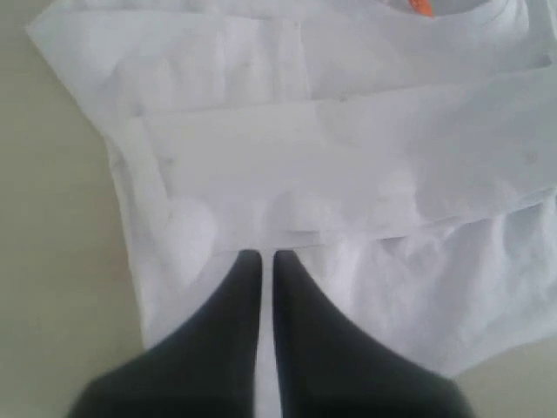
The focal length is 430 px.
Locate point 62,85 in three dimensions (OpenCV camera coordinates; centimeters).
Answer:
(-12.1, -5.8, 24.3)

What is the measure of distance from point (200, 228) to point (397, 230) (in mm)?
126

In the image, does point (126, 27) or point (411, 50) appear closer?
point (126, 27)

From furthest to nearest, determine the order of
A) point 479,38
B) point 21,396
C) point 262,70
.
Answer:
point 479,38, point 262,70, point 21,396

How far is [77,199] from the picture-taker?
0.783ft

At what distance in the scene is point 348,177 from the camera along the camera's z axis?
27.6cm

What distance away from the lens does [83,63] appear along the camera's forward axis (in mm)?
241

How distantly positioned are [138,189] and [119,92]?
2.20 inches

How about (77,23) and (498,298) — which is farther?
(498,298)

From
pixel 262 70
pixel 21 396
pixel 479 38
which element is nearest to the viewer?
pixel 21 396

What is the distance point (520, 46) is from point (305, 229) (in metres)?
0.242

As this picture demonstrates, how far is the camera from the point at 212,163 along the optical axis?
0.827 ft

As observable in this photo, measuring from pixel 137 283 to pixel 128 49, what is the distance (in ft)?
0.438

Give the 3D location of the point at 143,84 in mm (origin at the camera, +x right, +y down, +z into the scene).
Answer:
(-77, -60, 248)

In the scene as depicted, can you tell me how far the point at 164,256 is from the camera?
241mm

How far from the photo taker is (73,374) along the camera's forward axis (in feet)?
0.750

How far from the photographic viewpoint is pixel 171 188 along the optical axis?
0.803 ft

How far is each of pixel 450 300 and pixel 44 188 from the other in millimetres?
256

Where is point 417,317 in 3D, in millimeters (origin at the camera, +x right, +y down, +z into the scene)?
(90, 82, 276)

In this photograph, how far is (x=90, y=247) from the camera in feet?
0.779

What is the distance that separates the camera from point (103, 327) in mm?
235

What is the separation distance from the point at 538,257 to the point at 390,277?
0.122 meters
